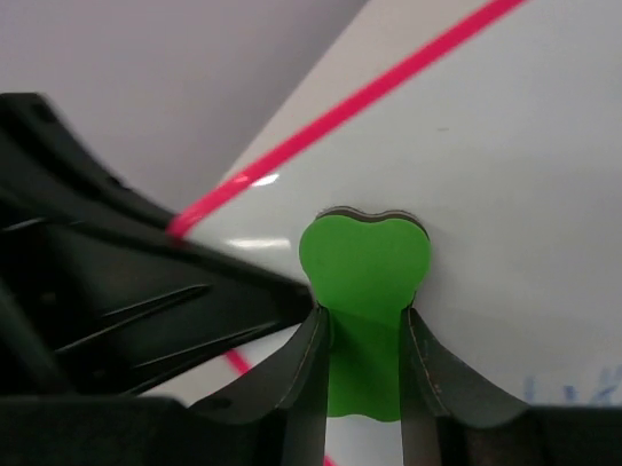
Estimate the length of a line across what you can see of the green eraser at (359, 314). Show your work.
Physical size ≈ 7.2 cm
Edges: (353, 414), (367, 214)
Size in pixels = √((367 − 353)² + (414 − 214)²) = 200 px
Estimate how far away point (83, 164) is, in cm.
14.6
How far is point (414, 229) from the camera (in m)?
0.140
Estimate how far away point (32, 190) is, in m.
0.123
